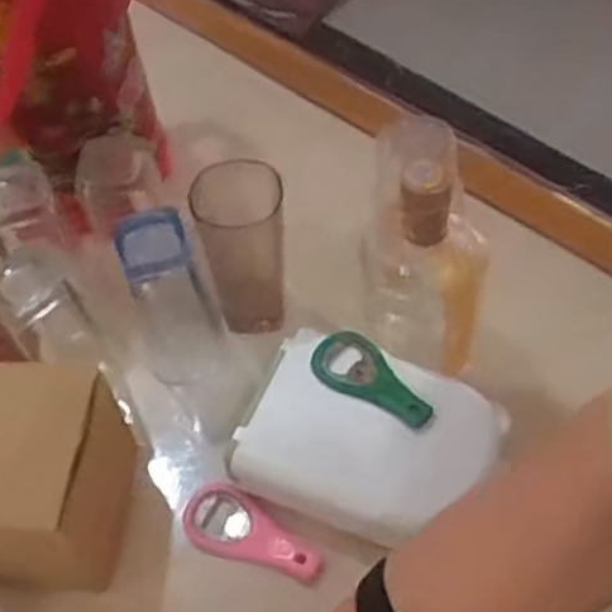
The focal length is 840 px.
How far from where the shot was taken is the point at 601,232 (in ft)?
2.373

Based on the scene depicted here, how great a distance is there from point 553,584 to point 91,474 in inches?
10.97

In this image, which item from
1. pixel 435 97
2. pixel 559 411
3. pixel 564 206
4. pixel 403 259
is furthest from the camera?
pixel 435 97

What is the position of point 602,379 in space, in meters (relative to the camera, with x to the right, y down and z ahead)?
(0.226, 0.056, 0.637)

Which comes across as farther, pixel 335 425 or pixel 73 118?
pixel 73 118

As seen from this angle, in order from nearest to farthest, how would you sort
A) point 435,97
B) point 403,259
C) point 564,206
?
1. point 403,259
2. point 564,206
3. point 435,97

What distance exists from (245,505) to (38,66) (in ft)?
1.125

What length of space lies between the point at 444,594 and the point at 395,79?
176.3 cm

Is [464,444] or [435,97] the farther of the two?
[435,97]

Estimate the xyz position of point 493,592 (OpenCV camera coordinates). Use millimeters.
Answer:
(81, 123, 366)

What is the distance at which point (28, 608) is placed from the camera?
0.566 meters

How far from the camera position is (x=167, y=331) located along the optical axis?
0.681 m

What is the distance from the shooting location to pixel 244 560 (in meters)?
0.574

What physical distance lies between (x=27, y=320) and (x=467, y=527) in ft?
1.064

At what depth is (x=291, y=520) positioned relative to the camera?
1.900ft

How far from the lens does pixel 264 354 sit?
0.679 metres

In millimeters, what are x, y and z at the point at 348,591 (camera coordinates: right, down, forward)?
(28, 186, 560)

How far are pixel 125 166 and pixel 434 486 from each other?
0.311 m

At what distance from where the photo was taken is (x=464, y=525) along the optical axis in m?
0.389

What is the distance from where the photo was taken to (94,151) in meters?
0.606

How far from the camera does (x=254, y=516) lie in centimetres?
58.3

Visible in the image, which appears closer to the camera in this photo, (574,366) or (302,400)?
(302,400)

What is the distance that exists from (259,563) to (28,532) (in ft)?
0.524
